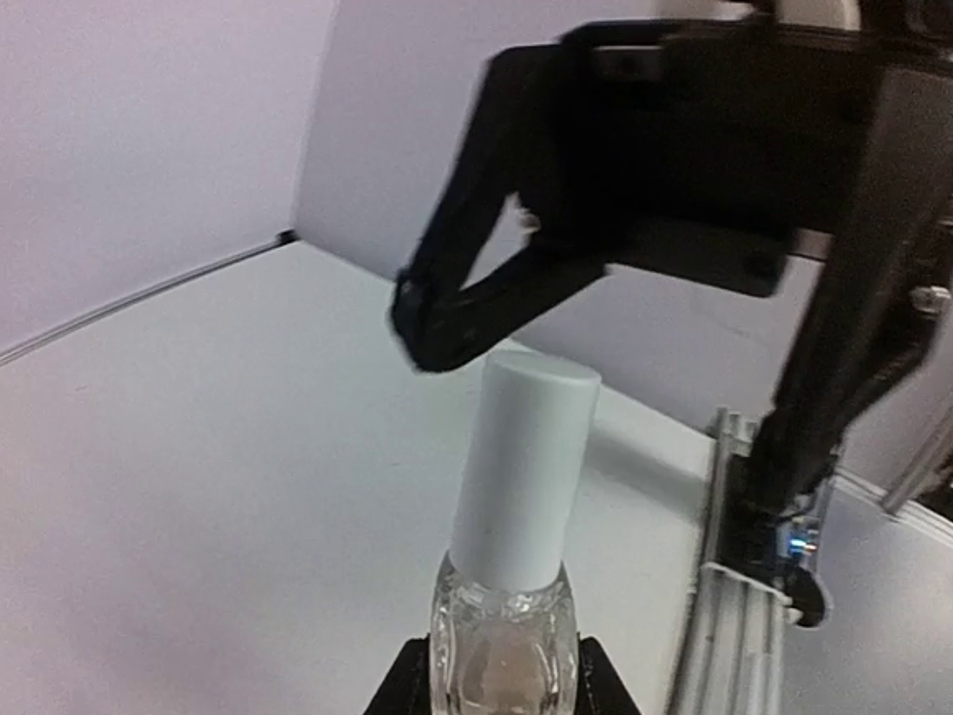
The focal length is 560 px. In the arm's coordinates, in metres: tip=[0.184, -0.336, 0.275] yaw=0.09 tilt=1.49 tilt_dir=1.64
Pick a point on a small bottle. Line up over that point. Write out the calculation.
Small bottle: pixel (505, 643)
Going straight down, the gripper lands at: (508, 657)
Gap right in the image ~ -0.007 m
Gap up in the image ~ -0.009 m, ignoring height (the point only appears above the landing spot because of the viewpoint)
Image right, in the arm's axes = (cos(yaw), sin(yaw)) = (cos(0.09), sin(0.09)) = (0.996, 0.090)
Image up, in the arm's axes = (-sin(yaw), cos(yaw)) = (-0.090, 0.996)
Move = gap right * image right + gap up * image up = -0.007 * (0.996, 0.090) + (-0.009) * (-0.090, 0.996) = (-0.006, -0.010) m
New position = tip + move = (0.184, -0.336) + (-0.006, -0.010) = (0.178, -0.346) m
Length of the move = sqrt((-0.006)**2 + (-0.010)**2) = 0.012 m
Lined up already (within 0.02 m)? 0.012 < 0.02, so yes
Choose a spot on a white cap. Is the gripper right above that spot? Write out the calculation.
White cap: pixel (538, 400)
Going straight down, the gripper lands at: (508, 657)
Gap right in the image ~ -0.013 m, ignoring height (the point only appears right of the landing spot because of the viewpoint)
Gap up in the image ~ 0.003 m
Image right, in the arm's axes = (cos(yaw), sin(yaw)) = (cos(0.09), sin(0.09)) = (0.996, 0.090)
Image up, in the arm's axes = (-sin(yaw), cos(yaw)) = (-0.090, 0.996)
Move = gap right * image right + gap up * image up = -0.013 * (0.996, 0.090) + 0.003 * (-0.090, 0.996) = (-0.013, 0.002) m
New position = tip + move = (0.184, -0.336) + (-0.013, 0.002) = (0.171, -0.334) m
Length of the move = sqrt((-0.013)**2 + 0.002**2) = 0.013 m
Lined up (within 0.02 m)? 0.013 < 0.02, so yes
